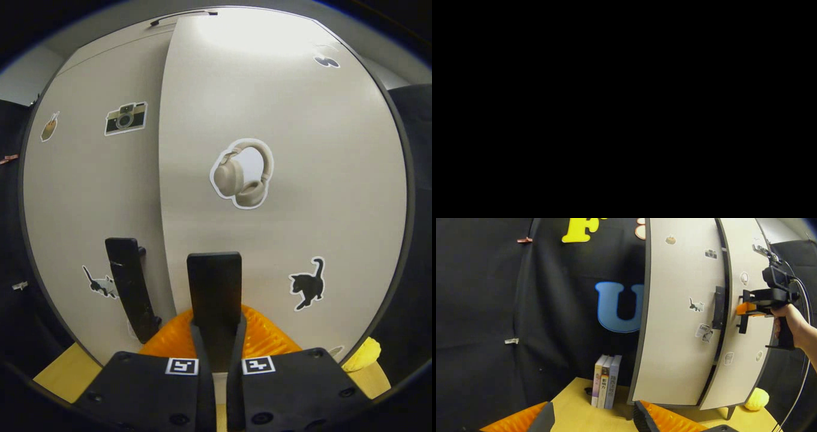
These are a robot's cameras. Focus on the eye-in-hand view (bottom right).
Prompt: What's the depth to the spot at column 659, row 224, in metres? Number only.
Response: 0.464

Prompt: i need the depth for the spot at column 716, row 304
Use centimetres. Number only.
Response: 45.0

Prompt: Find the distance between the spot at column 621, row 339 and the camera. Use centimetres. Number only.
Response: 95.2

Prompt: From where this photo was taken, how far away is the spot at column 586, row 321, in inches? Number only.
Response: 36.8

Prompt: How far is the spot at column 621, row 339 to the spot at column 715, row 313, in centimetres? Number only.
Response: 59.7

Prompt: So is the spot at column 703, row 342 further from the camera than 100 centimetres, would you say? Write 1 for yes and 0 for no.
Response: 0

